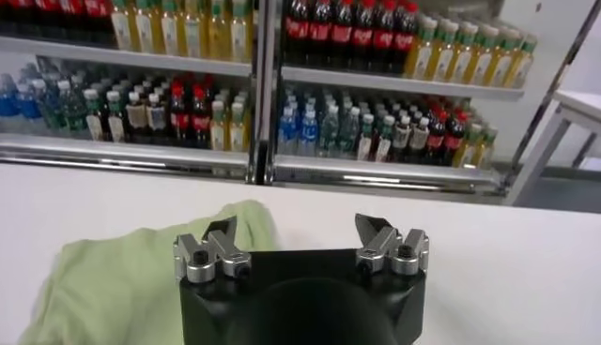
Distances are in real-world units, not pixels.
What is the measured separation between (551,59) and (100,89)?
5.169 feet

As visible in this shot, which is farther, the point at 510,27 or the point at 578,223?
the point at 510,27

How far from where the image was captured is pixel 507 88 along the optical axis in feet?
3.58

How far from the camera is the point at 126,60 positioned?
39.12 inches

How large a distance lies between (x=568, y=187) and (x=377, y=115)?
1.68 m

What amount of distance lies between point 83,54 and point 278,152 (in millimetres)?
707

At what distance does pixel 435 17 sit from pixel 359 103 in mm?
393

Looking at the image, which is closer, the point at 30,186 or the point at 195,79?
the point at 30,186

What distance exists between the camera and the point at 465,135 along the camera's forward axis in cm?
117.9

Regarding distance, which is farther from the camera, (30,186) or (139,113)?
(139,113)

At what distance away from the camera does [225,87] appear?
4.070ft

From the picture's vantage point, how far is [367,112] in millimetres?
1175

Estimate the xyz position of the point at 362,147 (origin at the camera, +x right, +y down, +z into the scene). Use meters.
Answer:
(0.224, -0.101, 1.188)

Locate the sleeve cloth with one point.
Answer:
[141,281]

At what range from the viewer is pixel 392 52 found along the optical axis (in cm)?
105.4

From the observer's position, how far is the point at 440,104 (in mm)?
1228

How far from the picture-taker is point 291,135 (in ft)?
3.79

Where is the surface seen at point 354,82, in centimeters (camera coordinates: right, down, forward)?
(17.3, -31.4, 105.2)
